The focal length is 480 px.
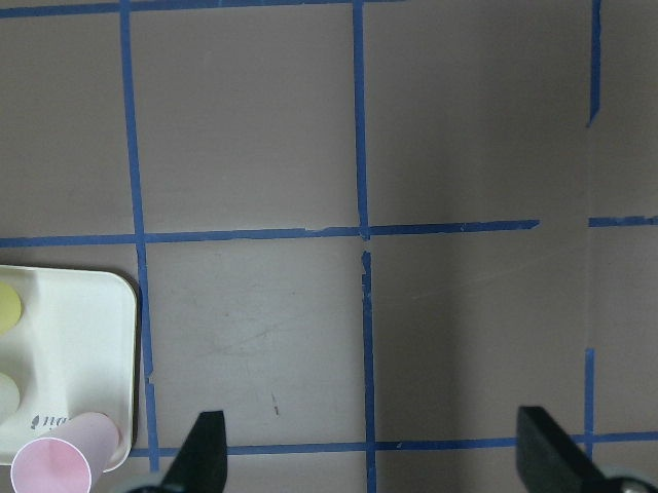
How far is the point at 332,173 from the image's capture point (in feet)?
1.649

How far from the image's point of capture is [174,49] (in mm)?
492

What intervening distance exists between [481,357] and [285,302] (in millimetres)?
222

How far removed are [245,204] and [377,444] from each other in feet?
0.988

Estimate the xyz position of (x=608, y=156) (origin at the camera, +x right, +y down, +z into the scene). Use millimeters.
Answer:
(290, -97, 500)

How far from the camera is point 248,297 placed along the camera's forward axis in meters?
0.516

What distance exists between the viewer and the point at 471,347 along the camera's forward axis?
0.519 meters

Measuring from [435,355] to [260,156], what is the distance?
0.936ft

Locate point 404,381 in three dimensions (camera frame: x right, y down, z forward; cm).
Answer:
(8.0, 14.6, 52.3)

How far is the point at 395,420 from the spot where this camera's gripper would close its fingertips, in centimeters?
39.4

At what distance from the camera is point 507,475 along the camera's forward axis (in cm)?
53.2

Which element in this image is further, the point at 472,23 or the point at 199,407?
the point at 199,407

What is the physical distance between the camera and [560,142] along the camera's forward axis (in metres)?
0.498

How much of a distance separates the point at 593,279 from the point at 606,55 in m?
0.234

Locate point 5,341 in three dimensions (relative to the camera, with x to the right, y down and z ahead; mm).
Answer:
(-357, 102, 519)

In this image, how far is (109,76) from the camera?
49.5 centimetres

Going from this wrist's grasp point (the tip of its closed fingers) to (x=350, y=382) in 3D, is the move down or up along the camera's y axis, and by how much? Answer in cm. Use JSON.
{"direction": "down", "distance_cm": 9.0}

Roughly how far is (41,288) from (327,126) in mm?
353

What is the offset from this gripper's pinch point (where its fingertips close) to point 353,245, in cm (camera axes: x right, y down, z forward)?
(1.0, -6.0, 34.9)

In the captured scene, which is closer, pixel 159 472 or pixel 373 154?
pixel 373 154

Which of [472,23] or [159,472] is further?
[159,472]

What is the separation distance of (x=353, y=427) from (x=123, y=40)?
47.9cm

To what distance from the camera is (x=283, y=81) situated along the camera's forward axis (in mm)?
494

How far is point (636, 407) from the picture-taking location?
52.4 centimetres

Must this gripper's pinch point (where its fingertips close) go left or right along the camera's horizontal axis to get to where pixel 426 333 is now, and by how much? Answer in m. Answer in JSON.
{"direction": "right", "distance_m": 0.090}
